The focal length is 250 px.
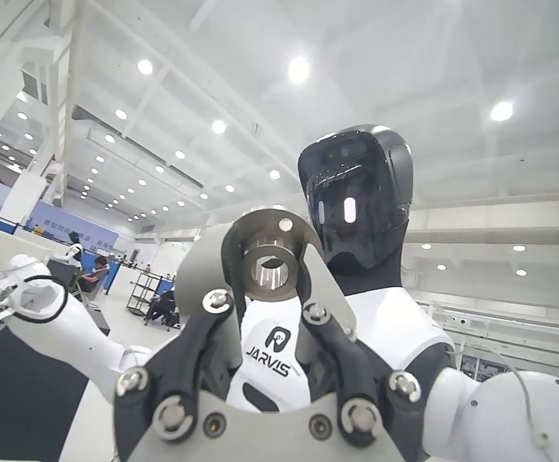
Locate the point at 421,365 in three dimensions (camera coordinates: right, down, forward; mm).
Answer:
(149, 140, 252)

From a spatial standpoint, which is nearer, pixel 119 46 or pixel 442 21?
pixel 442 21

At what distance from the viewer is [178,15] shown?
3745 mm

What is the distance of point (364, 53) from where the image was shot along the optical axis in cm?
359.9

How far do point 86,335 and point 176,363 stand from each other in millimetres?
553

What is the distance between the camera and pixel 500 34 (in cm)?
293.7

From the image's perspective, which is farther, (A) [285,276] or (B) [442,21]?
(B) [442,21]

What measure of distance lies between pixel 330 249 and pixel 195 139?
6.219 metres

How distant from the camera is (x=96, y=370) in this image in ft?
1.514

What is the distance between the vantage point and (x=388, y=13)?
3148 millimetres

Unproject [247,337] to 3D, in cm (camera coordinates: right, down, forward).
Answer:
(-4.4, 14.4, 32.6)

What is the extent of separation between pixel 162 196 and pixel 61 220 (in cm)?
266.6

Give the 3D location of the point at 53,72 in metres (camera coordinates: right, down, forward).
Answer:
(-4.386, -3.111, 4.543)

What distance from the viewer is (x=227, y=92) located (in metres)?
4.608

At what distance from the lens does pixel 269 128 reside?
4973 mm

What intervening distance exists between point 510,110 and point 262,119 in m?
3.865

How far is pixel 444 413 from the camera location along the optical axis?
8.95 inches

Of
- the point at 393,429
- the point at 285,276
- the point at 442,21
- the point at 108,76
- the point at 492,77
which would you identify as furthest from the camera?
the point at 108,76

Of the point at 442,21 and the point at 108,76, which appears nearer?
the point at 442,21

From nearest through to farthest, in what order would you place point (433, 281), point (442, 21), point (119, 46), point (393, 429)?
point (393, 429) < point (442, 21) < point (119, 46) < point (433, 281)

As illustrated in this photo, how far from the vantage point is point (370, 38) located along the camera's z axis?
11.246ft

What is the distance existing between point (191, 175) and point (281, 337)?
736.4 centimetres

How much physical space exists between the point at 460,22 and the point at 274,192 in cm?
466.3
